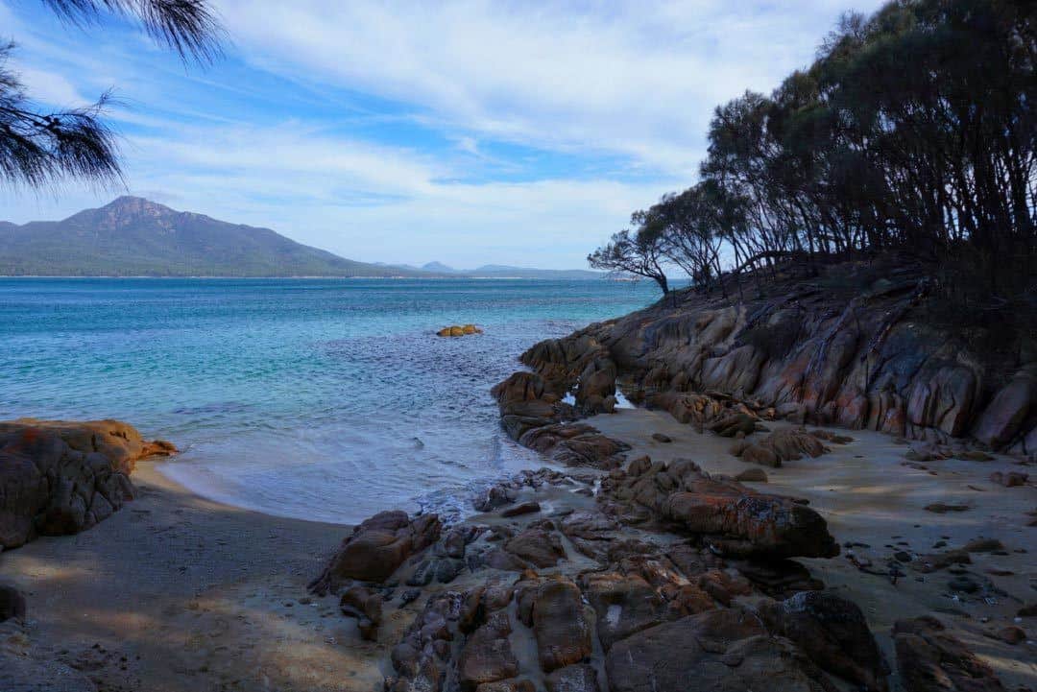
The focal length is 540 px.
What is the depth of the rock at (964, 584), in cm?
566.0
